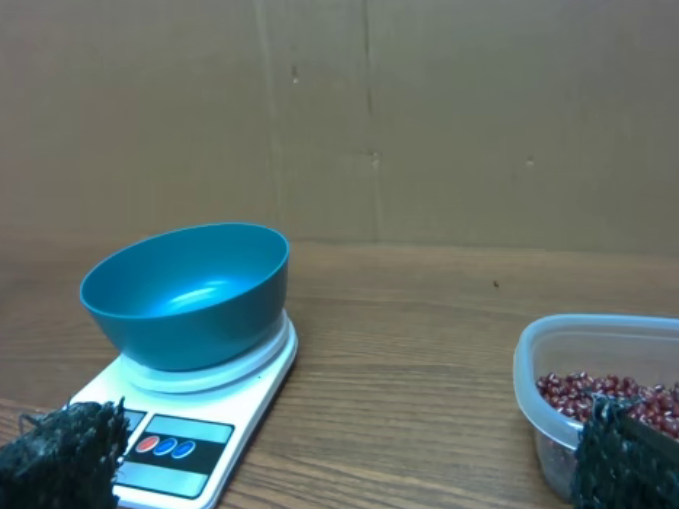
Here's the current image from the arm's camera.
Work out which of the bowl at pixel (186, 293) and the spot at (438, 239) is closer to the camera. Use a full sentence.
Between the bowl at pixel (186, 293) and the spot at (438, 239), the one more in the foreground is the bowl at pixel (186, 293).
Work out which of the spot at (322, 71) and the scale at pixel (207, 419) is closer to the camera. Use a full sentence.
Between the spot at (322, 71) and the scale at pixel (207, 419), the one more in the foreground is the scale at pixel (207, 419).
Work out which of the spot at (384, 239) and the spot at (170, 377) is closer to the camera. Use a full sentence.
Between the spot at (384, 239) and the spot at (170, 377), the one more in the foreground is the spot at (170, 377).
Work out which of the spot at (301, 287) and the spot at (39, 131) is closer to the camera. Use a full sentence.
Between the spot at (301, 287) and the spot at (39, 131), the one more in the foreground is the spot at (301, 287).
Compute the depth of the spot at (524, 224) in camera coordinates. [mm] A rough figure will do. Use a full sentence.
The estimated depth of the spot at (524, 224) from the camera is 581 mm.
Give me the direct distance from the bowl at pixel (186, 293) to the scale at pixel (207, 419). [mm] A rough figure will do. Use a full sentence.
As the crow flies, the bowl at pixel (186, 293) to the scale at pixel (207, 419) is 157 mm.
